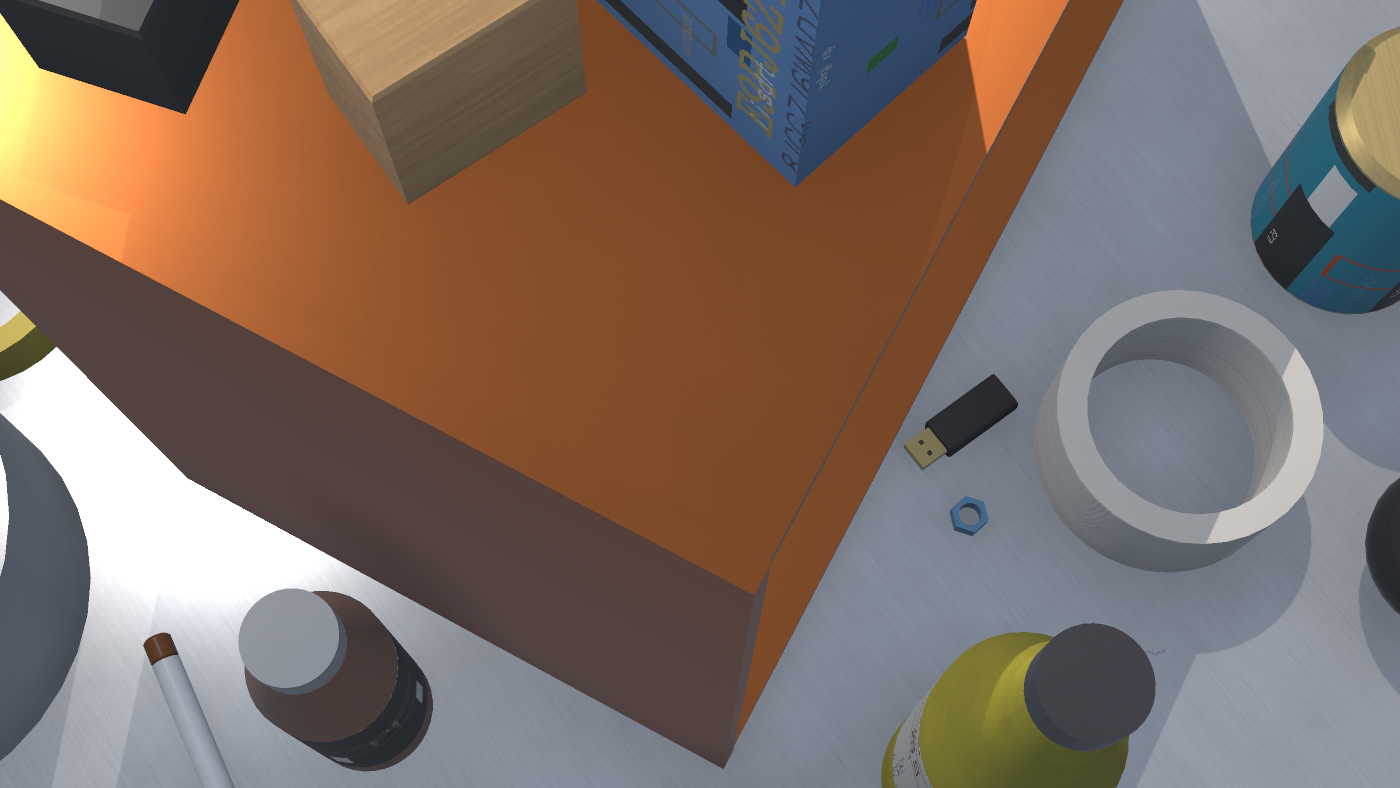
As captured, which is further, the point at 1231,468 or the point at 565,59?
the point at 1231,468

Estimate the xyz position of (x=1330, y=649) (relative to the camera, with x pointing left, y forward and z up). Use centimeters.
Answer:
(-24.0, 68.7, -9.7)

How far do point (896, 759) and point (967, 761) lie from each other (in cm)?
10.3

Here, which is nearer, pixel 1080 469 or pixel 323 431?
pixel 323 431

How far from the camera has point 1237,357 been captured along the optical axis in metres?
0.691

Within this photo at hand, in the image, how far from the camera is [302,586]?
27.23 inches

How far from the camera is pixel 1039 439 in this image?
69.9cm

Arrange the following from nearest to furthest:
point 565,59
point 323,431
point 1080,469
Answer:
point 565,59 → point 323,431 → point 1080,469

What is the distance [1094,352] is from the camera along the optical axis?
67.2 cm

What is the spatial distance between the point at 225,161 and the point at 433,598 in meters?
0.282

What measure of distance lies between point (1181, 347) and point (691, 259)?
14.49 inches

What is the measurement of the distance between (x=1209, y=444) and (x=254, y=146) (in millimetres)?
439

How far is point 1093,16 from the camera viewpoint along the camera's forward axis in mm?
762

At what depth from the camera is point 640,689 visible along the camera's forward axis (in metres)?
0.588

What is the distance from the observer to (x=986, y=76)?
40.6 cm

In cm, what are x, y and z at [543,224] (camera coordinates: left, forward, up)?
(3.4, 39.4, 3.7)

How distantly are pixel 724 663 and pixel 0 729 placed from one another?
0.323 m

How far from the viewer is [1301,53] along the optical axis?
2.512 feet

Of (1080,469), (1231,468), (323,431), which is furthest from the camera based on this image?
(1231,468)

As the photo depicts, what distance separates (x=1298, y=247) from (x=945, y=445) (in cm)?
15.6

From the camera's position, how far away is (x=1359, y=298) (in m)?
0.708

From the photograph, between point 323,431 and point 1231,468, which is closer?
point 323,431

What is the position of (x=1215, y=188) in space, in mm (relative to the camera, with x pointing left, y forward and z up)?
(-213, 746, 85)
